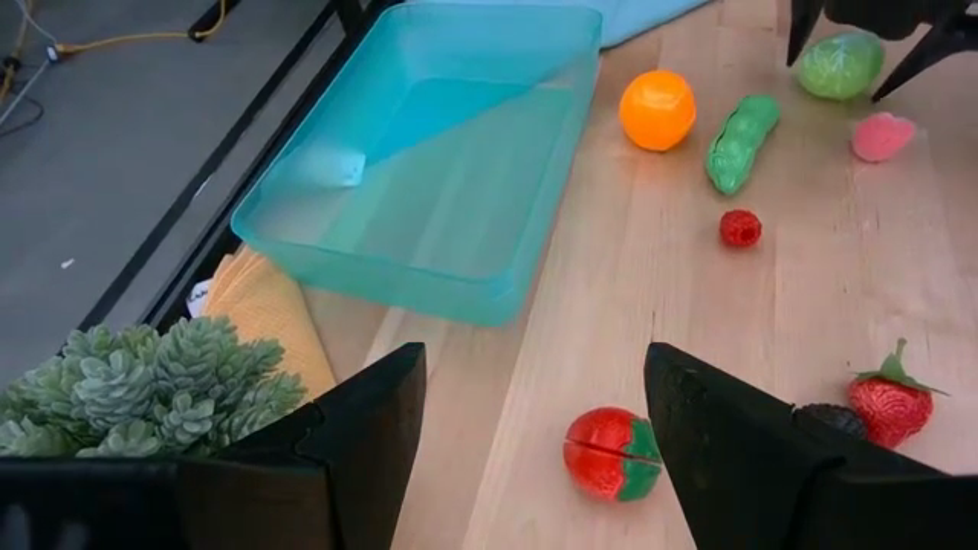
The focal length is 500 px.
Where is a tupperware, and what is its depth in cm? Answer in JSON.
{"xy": [399, 207], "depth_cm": 38.2}
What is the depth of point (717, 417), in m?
0.08
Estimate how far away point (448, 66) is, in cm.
45.3
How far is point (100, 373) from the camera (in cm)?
16.2
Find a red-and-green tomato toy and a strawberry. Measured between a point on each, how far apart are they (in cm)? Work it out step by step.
Red-and-green tomato toy: pixel (613, 459), depth ~ 22.5 cm
Strawberry: pixel (891, 402), depth ~ 22.9 cm
Gap across the image ~ 13.4 cm
Depth gap = 22.9 - 22.5 = 0.4 cm
Distance = sqrt(gap across the image**2 + depth gap**2) = sqrt(13.4**2 + 0.4**2) = 13.4 cm
